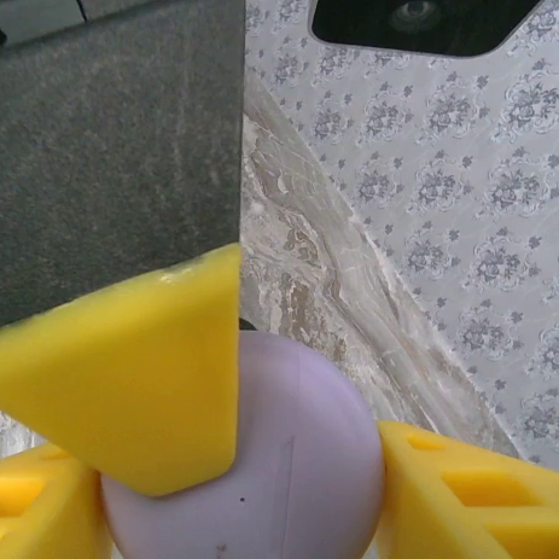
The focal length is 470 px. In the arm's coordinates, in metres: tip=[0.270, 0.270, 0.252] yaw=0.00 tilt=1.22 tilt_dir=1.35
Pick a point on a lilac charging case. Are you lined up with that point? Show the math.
Lilac charging case: at (302, 487)
Where the gripper would land if it went straight down: (241, 448)
Error right in the image ~ -0.001 m
Error up in the image ~ -0.013 m
Image right, in the arm's axes = (cos(yaw), sin(yaw)) = (cos(0.00), sin(0.00)) = (1.000, 0.000)
Image up, in the arm's axes = (-sin(yaw), cos(yaw)) = (0.000, 1.000)
Move = error right * image right + error up * image up = -0.001 * (1.000, 0.000) + (-0.013) * (0.000, 1.000) = (-0.001, -0.013) m
New position = tip + move = (0.270, 0.270) + (-0.001, -0.013) = (0.269, 0.257) m
Distance to move = sqrt((-0.001)**2 + (-0.013)**2) = 0.013 m
Lined up (within 0.02 m)? 0.013 < 0.02, so yes
